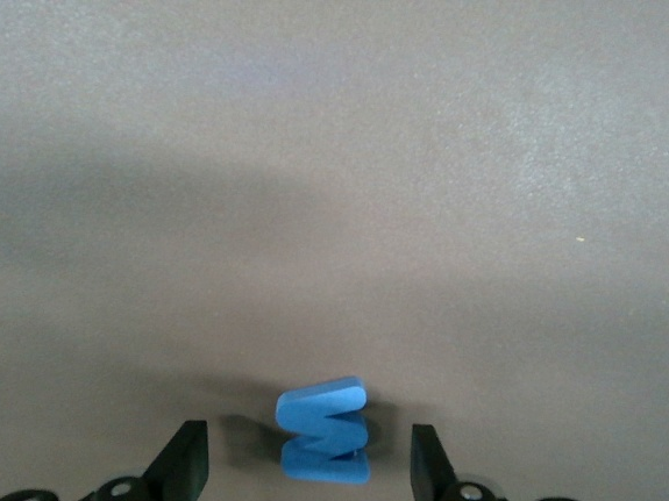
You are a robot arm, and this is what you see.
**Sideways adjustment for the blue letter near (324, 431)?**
0.006 m right.

